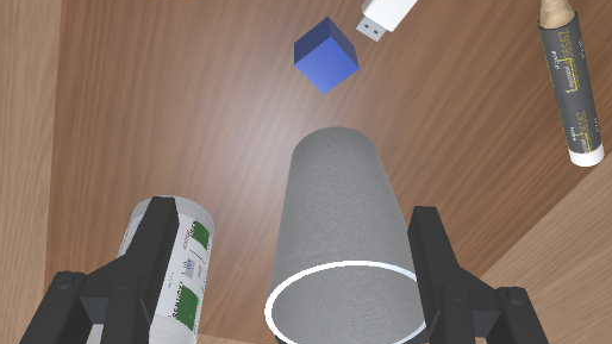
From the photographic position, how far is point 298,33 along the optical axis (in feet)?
0.832

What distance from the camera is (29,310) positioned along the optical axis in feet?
1.390

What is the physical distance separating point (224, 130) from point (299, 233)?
0.099 metres

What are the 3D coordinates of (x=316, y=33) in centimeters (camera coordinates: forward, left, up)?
(24.4, -0.5, 7.1)

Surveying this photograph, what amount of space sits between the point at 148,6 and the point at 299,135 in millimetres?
114

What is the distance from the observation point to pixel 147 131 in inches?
11.60

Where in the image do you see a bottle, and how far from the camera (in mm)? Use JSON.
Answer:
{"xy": [175, 292], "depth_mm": 282}

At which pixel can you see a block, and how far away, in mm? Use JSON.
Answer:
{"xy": [325, 56], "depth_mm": 237}

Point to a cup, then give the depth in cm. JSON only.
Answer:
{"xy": [338, 231], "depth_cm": 21.9}

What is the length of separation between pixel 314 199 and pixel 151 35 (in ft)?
0.405

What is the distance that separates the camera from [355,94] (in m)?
0.280

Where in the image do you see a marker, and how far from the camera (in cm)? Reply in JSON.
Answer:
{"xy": [569, 74], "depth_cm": 25.4}

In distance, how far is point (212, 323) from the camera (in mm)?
443

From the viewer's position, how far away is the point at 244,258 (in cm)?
38.1

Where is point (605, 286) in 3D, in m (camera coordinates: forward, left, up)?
(0.416, -0.257, -0.098)

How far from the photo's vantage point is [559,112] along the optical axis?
0.958ft

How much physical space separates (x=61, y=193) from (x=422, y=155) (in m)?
0.247

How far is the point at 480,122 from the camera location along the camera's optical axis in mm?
295
